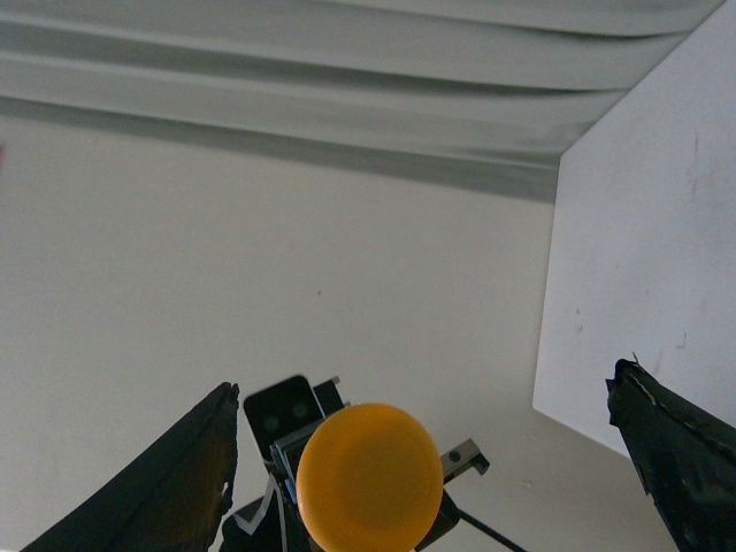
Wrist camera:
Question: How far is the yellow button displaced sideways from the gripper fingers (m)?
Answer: In the left-right direction, the yellow button is displaced from the claw by 0.008 m to the left.

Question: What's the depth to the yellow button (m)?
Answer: Seen from the camera, the yellow button lies at a depth of 0.107 m.

